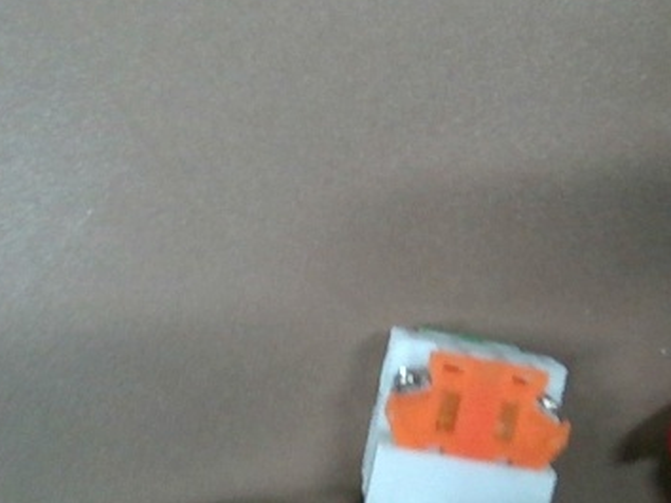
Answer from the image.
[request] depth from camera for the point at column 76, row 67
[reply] 6.4 inches
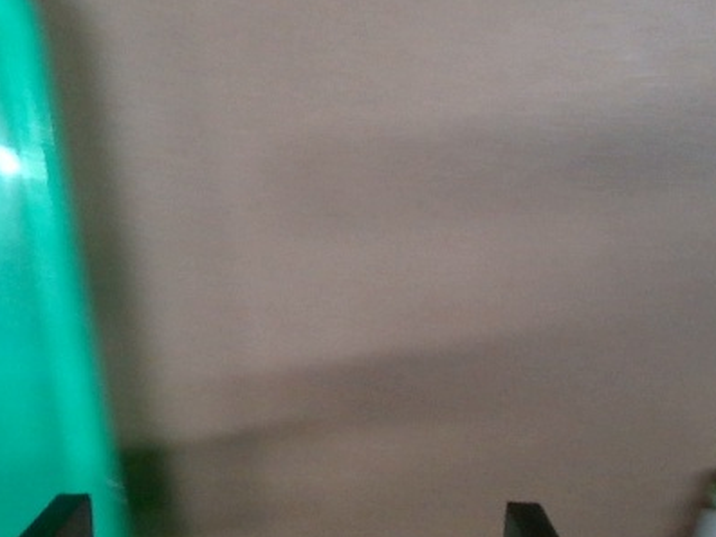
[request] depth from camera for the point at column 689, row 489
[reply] 10.5 inches
